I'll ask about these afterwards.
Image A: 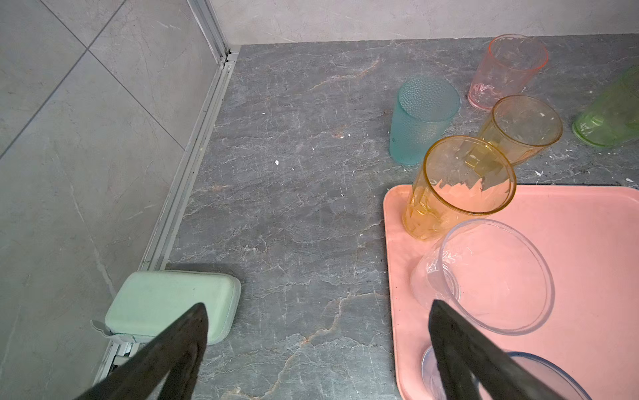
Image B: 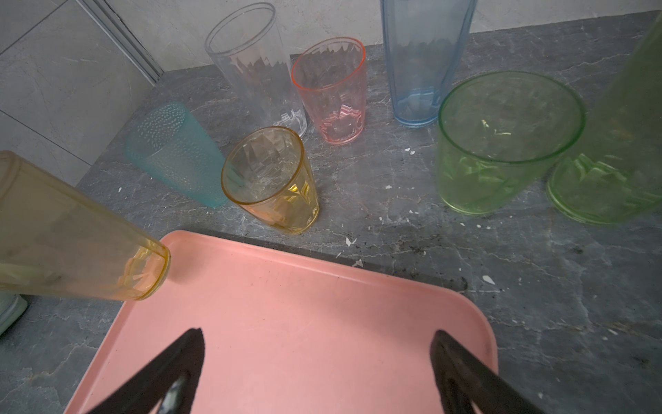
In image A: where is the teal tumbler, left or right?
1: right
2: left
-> 1
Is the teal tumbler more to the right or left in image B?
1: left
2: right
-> 1
